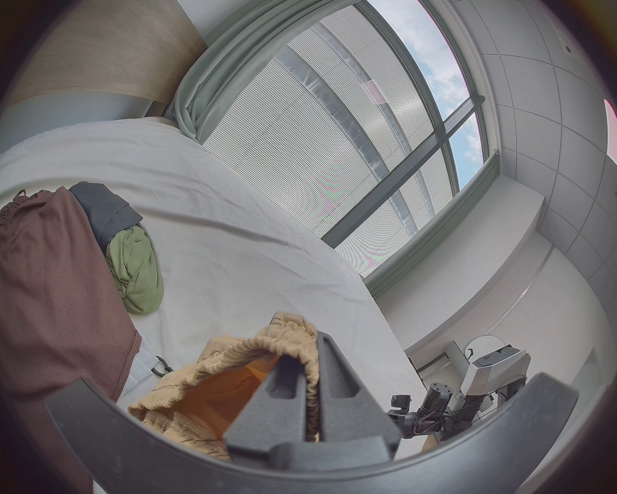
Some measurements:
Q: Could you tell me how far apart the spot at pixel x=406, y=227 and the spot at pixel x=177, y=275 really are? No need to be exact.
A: Around 1.96 m, point to point.
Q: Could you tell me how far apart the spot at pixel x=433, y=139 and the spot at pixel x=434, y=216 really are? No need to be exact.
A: Around 0.84 m, point to point.
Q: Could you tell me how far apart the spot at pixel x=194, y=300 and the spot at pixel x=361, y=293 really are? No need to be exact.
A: Around 1.10 m, point to point.
